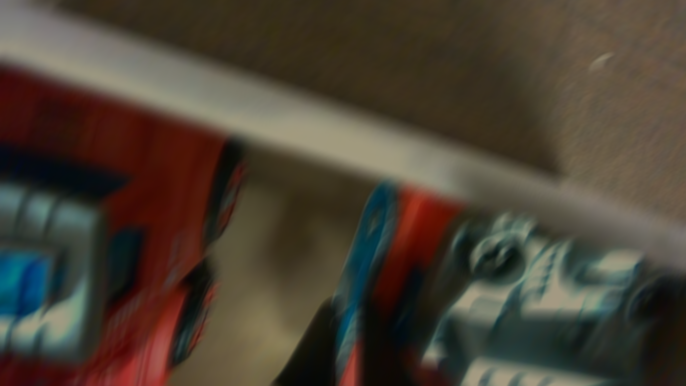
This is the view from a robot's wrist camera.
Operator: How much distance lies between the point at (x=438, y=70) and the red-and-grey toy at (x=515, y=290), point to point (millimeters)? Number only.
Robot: 74
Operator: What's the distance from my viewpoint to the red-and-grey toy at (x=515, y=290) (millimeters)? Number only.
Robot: 82
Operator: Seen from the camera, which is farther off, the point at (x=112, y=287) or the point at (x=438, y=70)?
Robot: point at (x=438, y=70)
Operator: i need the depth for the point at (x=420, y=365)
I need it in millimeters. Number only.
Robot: 85
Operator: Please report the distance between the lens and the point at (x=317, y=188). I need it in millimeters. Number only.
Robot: 123
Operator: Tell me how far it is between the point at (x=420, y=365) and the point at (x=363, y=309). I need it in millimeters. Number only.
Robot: 20
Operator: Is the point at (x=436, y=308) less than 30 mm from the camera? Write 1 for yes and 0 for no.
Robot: 0
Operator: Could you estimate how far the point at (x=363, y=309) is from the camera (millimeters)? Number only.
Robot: 85
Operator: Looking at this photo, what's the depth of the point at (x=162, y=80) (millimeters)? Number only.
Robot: 82
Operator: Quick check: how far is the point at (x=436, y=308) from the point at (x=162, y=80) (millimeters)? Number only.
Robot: 85
